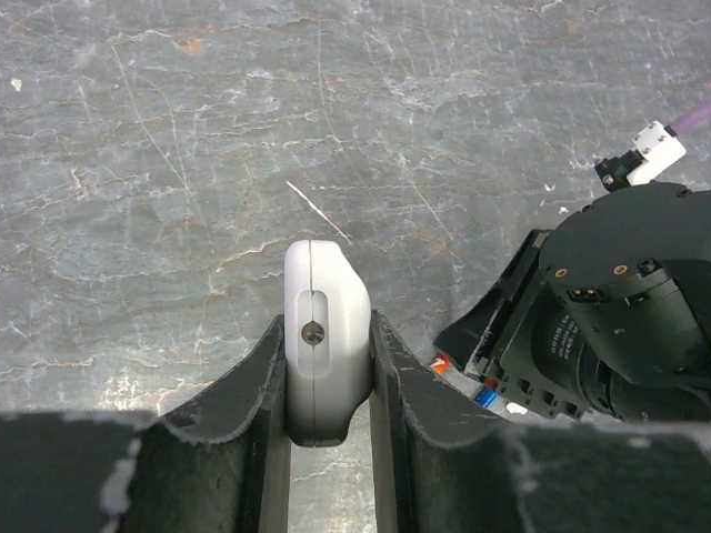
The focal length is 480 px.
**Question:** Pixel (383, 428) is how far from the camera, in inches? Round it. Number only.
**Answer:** 4

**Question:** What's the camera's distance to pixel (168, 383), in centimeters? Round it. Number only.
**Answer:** 31

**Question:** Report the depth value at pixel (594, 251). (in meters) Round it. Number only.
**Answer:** 0.18

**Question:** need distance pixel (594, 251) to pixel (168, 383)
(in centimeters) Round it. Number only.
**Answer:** 26

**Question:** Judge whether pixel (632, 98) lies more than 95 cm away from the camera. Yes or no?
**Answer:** no

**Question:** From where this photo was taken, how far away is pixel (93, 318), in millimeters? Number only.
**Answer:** 306

